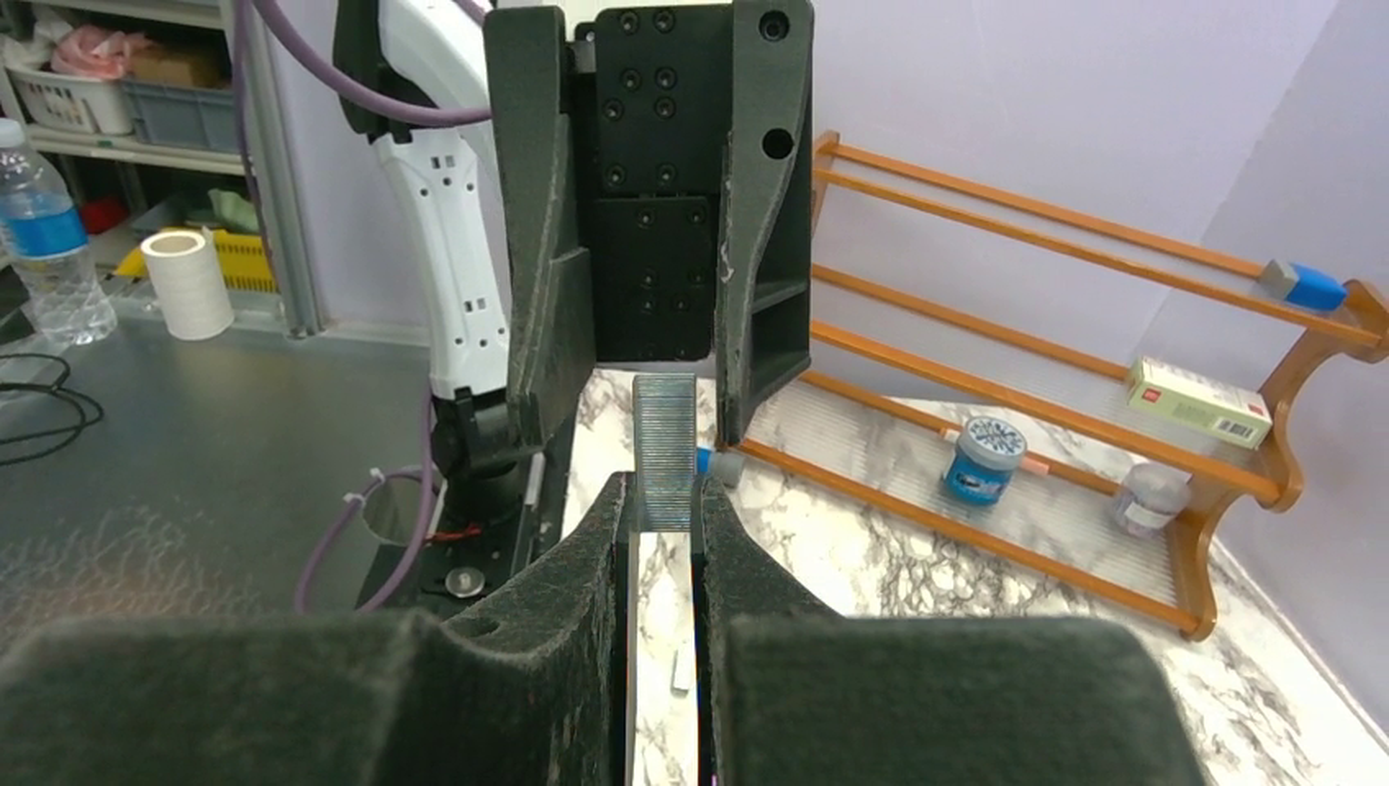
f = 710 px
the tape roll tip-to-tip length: 11.6 cm
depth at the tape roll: 73.6 cm
